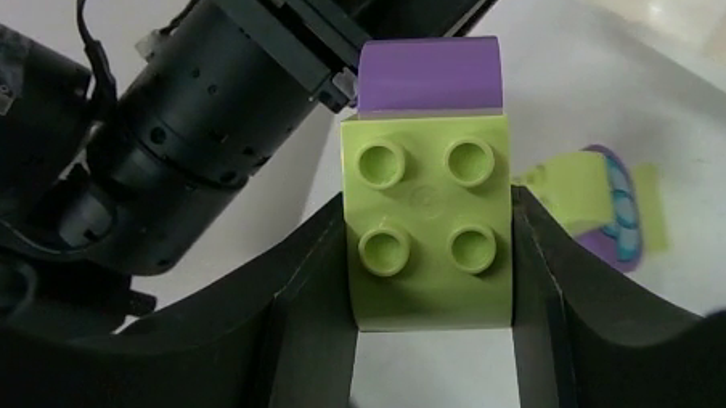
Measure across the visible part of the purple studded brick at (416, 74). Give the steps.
Physical size ≈ 3.1 cm
Edge pixels: (359, 77), (500, 72)
Apparent size = √((500 - 359)² + (77 - 72)²) = 141 px
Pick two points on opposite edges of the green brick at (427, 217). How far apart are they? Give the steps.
Physical size ≈ 4.3 cm
Edge pixels: (424, 115), (431, 327)
Apparent size = √((431 - 424)² + (327 - 115)²) = 212 px
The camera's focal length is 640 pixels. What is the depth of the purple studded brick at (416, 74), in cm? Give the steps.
Distance from the camera = focal length · physical size / apparent size = 640 · 3.1 / 141 = 14.1 cm
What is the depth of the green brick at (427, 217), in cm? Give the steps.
Distance from the camera = focal length · physical size / apparent size = 640 · 4.3 / 212 = 13.0 cm
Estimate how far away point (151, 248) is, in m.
0.23
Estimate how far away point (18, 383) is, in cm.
3.6
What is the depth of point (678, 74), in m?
0.33
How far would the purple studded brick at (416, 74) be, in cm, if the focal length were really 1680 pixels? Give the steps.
Distance from the camera = focal length · physical size / apparent size = 1680 · 3.1 / 141 = 36.9 cm
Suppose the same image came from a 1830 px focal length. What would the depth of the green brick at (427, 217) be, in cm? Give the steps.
Distance from the camera = focal length · physical size / apparent size = 1830 · 4.3 / 212 = 37.1 cm
